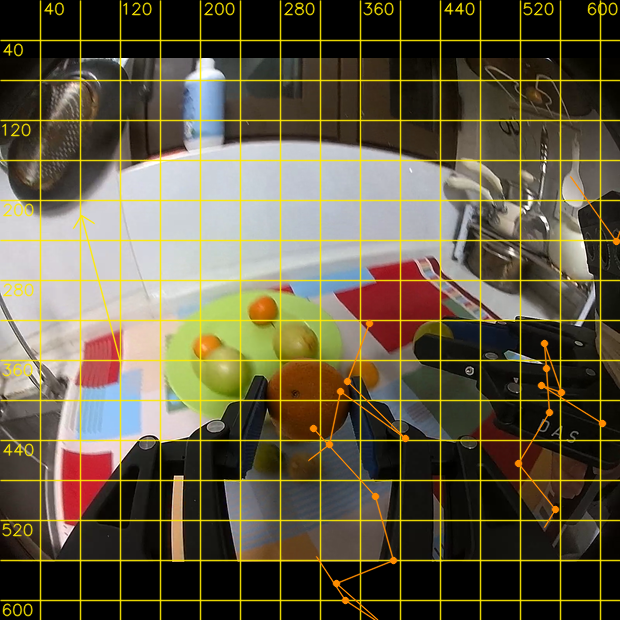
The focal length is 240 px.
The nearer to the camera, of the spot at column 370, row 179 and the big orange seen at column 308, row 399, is the big orange seen at column 308, row 399.
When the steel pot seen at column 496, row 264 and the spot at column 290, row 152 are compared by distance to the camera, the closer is the spot at column 290, row 152.
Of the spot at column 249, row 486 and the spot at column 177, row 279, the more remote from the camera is the spot at column 177, row 279.
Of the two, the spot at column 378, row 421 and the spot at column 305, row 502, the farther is the spot at column 305, row 502.
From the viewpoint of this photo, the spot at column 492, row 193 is 398 mm away.
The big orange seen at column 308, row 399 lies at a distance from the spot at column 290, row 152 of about 338 mm.
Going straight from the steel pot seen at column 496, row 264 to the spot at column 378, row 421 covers 579 mm.
